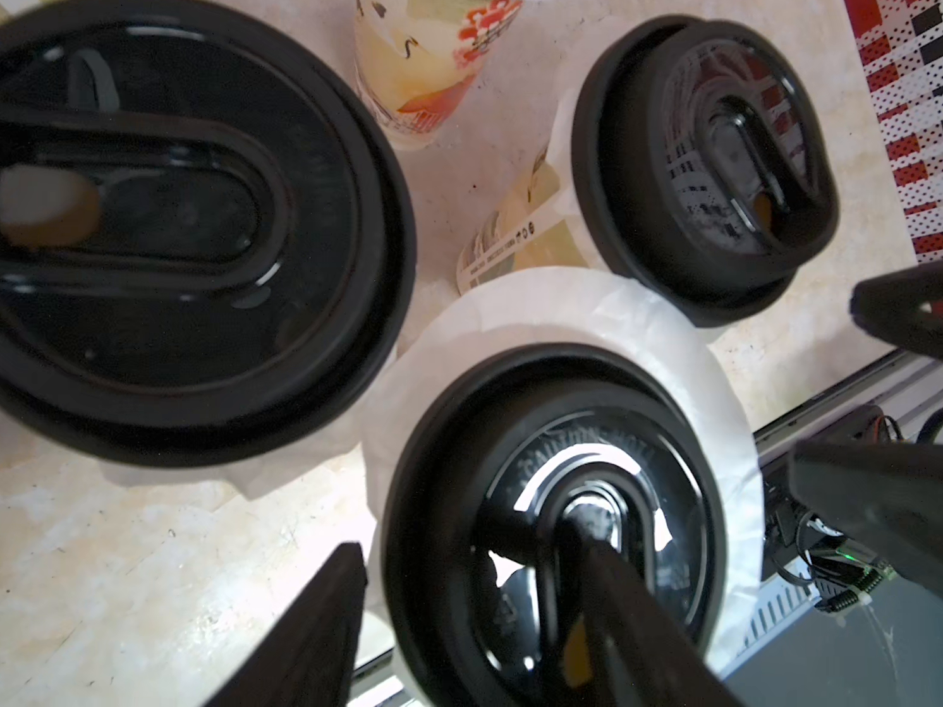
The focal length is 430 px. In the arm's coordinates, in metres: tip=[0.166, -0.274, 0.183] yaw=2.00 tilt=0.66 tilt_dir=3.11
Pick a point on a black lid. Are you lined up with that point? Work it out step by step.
Black lid: pixel (178, 339)
Going straight down, the gripper lands at: (469, 564)
Error right in the image: about -0.057 m
Error up in the image: about 0.045 m
Image right, in the arm's axes = (cos(yaw), sin(yaw)) = (cos(2.00), sin(2.00)) = (-0.416, 0.909)
Image up, in the arm's axes = (-sin(yaw), cos(yaw)) = (-0.909, -0.416)
Move = error right * image right + error up * image up = -0.057 * (-0.416, 0.909) + 0.045 * (-0.909, -0.416) = (-0.017, -0.071) m
Goal = tip + move = (0.166, -0.274) + (-0.017, -0.071) = (0.149, -0.345) m
Distance to move = sqrt((-0.017)^2 + (-0.071)^2) = 0.073 m
Lined up (within 0.02 m)? 0.073 >= 0.02, so no
